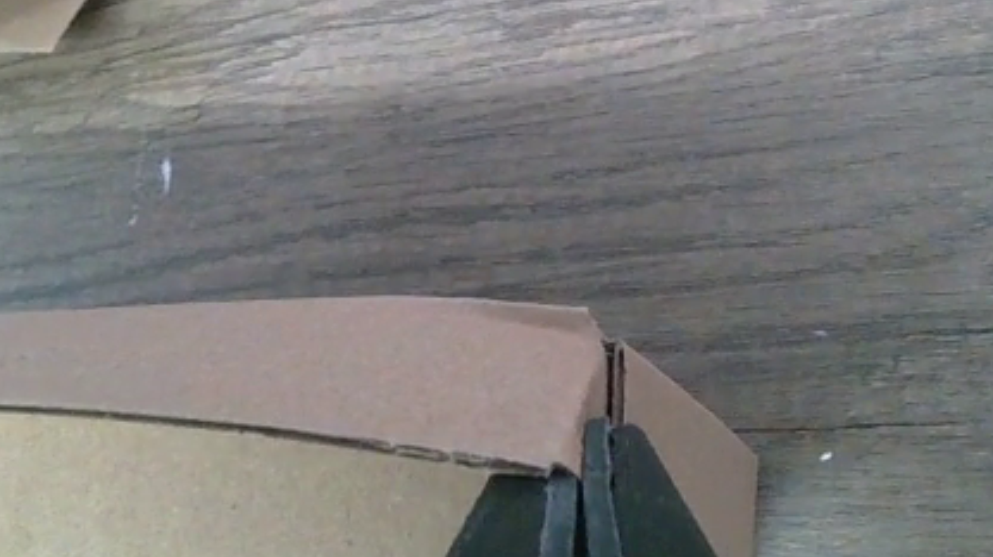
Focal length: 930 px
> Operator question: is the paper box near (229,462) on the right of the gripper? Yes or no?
No
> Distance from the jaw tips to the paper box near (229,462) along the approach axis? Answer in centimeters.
0.7 cm
